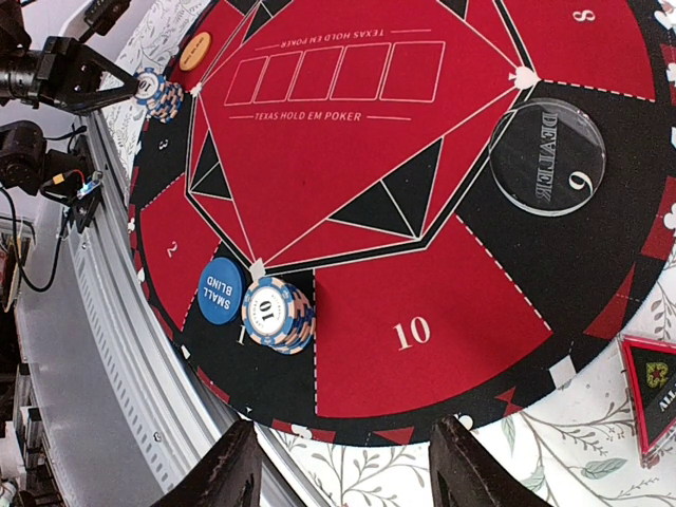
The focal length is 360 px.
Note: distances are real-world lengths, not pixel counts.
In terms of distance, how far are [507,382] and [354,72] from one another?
20.7cm

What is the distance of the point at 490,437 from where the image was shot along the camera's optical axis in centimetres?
15.2

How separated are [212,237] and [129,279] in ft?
0.456

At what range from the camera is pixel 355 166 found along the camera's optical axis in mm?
209

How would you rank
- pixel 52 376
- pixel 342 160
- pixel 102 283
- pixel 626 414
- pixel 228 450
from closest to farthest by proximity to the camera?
1. pixel 228 450
2. pixel 626 414
3. pixel 342 160
4. pixel 102 283
5. pixel 52 376

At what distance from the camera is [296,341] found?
7.97 inches

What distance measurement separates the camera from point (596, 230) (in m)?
0.140

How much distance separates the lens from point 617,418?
12.2 cm

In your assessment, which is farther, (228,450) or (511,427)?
(511,427)

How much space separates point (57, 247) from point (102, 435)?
0.307 metres

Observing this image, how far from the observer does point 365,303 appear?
19.4cm

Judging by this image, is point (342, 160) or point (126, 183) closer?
point (342, 160)

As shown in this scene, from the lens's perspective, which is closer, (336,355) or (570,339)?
(570,339)

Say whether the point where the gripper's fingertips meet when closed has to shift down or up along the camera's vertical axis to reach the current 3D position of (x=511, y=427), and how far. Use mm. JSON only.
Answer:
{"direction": "down", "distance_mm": 34}

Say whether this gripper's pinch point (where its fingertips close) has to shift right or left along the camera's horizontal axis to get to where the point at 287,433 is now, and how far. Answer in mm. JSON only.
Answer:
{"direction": "left", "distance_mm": 34}

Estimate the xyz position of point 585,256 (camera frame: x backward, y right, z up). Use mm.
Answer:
(-141, 115, -2)

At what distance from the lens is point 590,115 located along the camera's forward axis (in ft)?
0.474

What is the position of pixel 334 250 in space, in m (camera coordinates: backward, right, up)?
(-0.208, -0.003, 0.000)

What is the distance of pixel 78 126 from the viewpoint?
0.513 metres

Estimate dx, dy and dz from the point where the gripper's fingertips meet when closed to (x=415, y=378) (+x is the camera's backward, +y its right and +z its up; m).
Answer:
(-0.081, 0.038, -0.013)

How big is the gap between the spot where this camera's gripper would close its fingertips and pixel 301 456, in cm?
13.7

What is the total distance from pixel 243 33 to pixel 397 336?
0.982 ft

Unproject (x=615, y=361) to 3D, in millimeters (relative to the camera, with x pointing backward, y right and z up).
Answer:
(-128, 129, -52)

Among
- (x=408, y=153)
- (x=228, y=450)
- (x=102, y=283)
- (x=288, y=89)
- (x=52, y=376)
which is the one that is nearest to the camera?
(x=228, y=450)

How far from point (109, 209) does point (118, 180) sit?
0.038 metres

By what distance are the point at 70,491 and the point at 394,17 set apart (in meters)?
0.788

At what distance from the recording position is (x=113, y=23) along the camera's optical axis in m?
0.288
